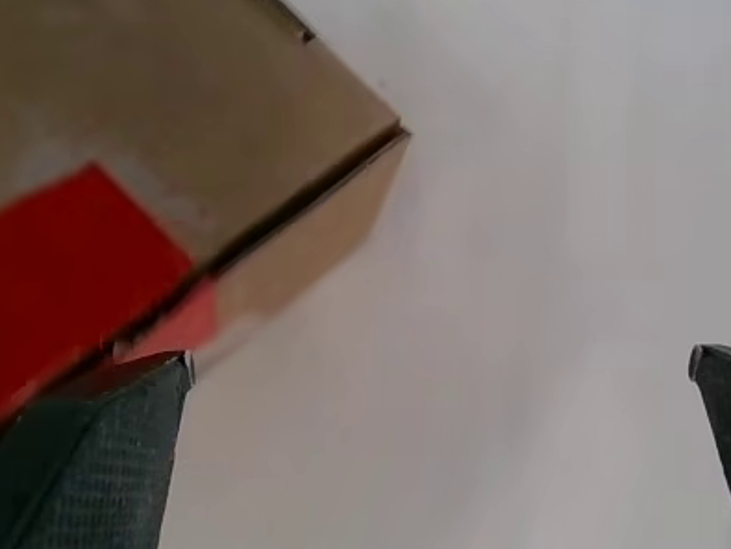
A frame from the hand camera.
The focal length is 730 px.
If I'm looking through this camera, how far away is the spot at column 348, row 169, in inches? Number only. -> 6.0
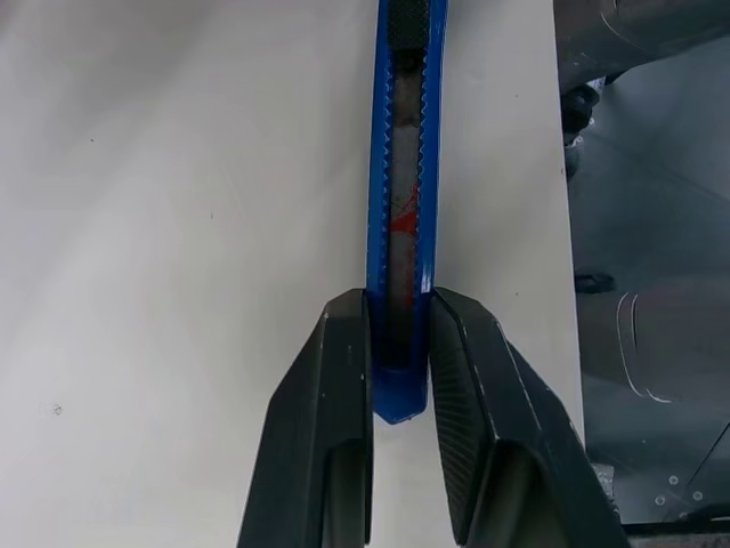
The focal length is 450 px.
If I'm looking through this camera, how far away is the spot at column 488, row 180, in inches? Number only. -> 4.2
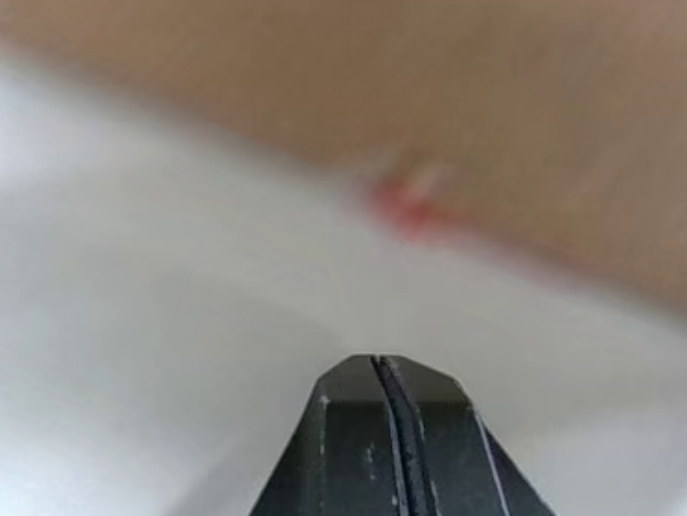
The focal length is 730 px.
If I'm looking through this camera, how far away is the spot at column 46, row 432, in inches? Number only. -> 3.3
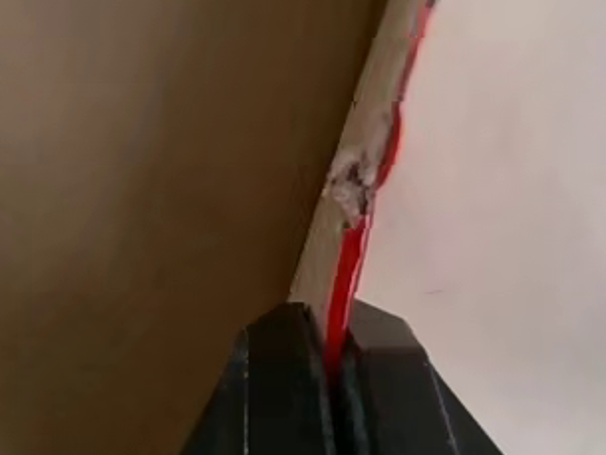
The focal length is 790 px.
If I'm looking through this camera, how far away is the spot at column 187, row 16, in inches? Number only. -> 5.1
